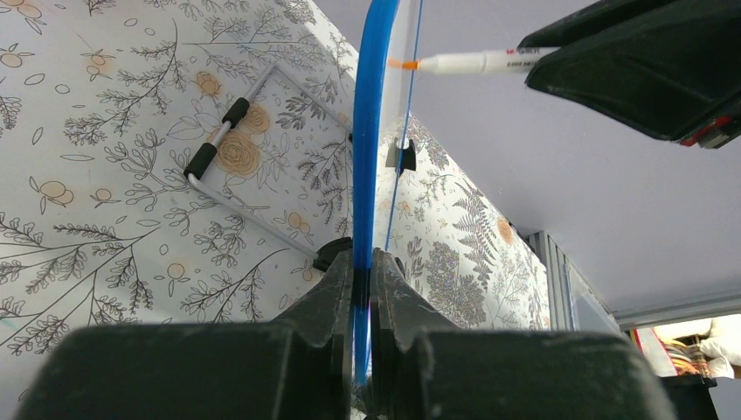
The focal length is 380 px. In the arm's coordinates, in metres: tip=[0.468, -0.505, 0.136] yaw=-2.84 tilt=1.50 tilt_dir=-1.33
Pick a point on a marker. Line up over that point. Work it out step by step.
Marker: pixel (515, 60)
Where the gripper would land: (234, 328)
Gap right in the image ≈ 0.017 m
Gap up in the image ≈ 0.071 m
Image right, in the arm's axes = (cos(yaw), sin(yaw)) = (cos(-2.84), sin(-2.84)) = (-0.955, -0.297)
Image up, in the arm's axes = (-sin(yaw), cos(yaw)) = (0.297, -0.955)
Move = gap right × image right + gap up × image up = 0.017 × (-0.955, -0.297) + 0.071 × (0.297, -0.955) = (0.005, -0.073) m
New position = tip + move = (0.468, -0.505) + (0.005, -0.073) = (0.473, -0.578) m
Length of the move = √(0.005² + (-0.073)²) = 0.073 m
Lined up before moving (within 0.02 m)? 0.073 ≥ 0.02, so no
